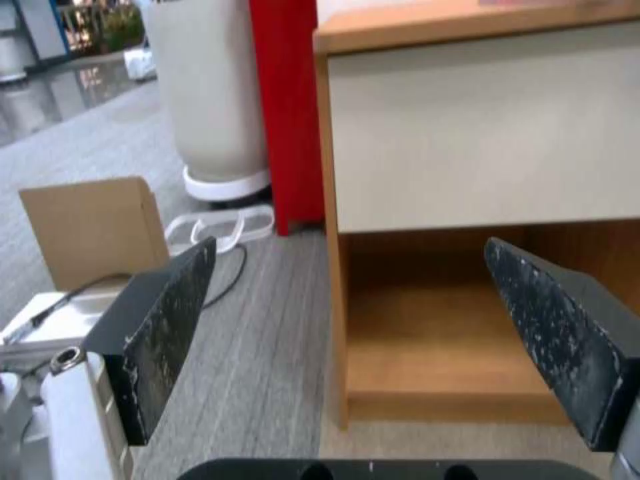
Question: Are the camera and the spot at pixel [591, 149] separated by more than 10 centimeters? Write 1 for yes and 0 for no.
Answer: 1

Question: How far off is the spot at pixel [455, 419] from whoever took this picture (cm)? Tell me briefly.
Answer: 49.7 centimeters from the camera.

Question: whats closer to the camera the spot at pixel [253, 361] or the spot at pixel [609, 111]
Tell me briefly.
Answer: The spot at pixel [609, 111] is nearer.

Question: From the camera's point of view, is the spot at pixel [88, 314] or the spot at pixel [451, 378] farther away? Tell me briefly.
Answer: The spot at pixel [88, 314] is the more distant one.

